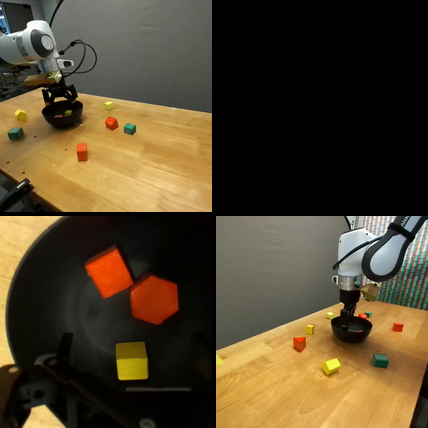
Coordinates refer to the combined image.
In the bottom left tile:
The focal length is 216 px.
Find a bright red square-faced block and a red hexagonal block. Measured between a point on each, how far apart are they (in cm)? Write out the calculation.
Bright red square-faced block: pixel (109, 273), depth ≈ 16.5 cm
Red hexagonal block: pixel (155, 300), depth ≈ 17.1 cm
Offset across the image ≈ 4.1 cm
Depth offset = 17.1 - 16.5 = 0.6 cm
Straight-line distance = sqrt(offset across the image^2 + depth offset^2) = sqrt(4.1^2 + 0.6^2) = 4.1 cm
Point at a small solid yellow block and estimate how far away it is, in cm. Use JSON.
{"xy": [132, 362], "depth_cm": 19.1}
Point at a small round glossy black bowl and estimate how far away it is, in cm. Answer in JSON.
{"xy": [41, 301], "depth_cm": 16.3}
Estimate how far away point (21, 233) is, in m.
0.190
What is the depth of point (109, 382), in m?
0.203
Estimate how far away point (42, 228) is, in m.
0.186
